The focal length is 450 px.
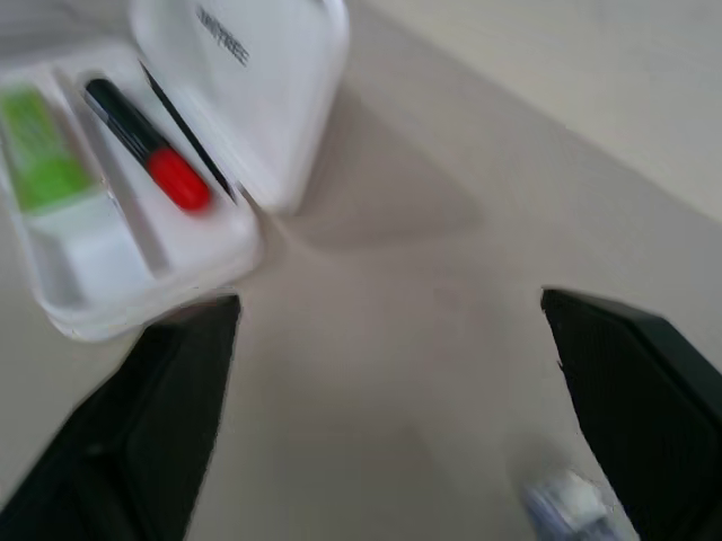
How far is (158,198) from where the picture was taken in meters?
0.21

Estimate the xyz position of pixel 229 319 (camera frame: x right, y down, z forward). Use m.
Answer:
(-0.027, 0.011, 0.097)

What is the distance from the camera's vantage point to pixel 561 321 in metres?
0.10

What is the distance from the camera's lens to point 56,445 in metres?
0.06

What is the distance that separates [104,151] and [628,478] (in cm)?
24.2

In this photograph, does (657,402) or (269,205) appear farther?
(269,205)

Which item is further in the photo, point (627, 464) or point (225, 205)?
point (225, 205)

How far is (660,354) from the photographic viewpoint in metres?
0.07

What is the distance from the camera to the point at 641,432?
0.225ft

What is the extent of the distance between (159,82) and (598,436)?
0.25 meters

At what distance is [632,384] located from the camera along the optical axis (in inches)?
2.74

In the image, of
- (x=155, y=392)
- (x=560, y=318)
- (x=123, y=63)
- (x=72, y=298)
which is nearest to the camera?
(x=155, y=392)

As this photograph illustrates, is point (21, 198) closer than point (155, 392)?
No

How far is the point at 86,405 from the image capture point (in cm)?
5.9

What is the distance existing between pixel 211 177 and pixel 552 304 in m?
0.17

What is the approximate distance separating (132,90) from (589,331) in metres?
0.25

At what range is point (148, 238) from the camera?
0.19m

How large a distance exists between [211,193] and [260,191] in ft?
0.08

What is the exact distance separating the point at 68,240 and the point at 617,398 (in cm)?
20.6

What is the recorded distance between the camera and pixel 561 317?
95 mm

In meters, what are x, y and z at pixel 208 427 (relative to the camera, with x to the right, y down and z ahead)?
(-0.026, 0.029, 0.080)

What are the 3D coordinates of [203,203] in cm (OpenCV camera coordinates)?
(-6.8, -3.0, 20.0)

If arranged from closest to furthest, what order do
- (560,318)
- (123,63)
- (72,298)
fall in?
(560,318)
(72,298)
(123,63)
